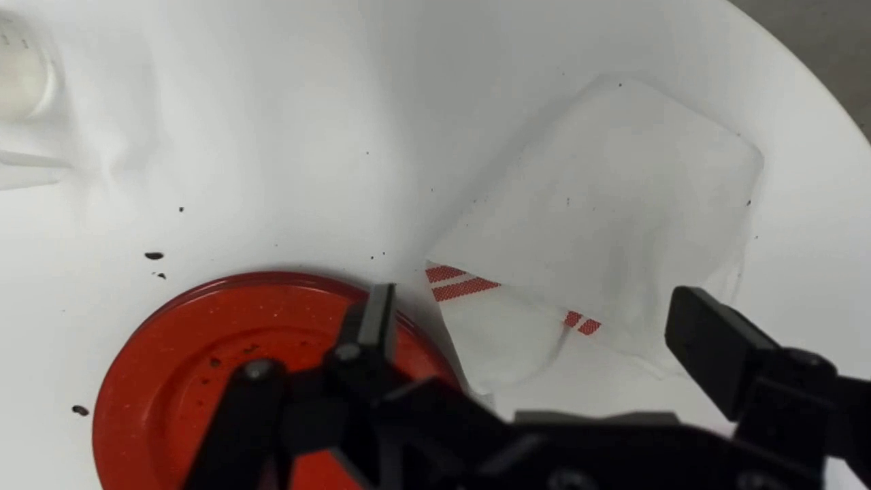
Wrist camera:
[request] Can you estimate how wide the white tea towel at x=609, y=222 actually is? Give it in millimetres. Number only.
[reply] 178
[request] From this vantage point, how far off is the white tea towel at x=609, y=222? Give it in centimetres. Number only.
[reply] 33.9
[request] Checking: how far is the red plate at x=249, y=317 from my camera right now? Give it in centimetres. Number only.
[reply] 32.8
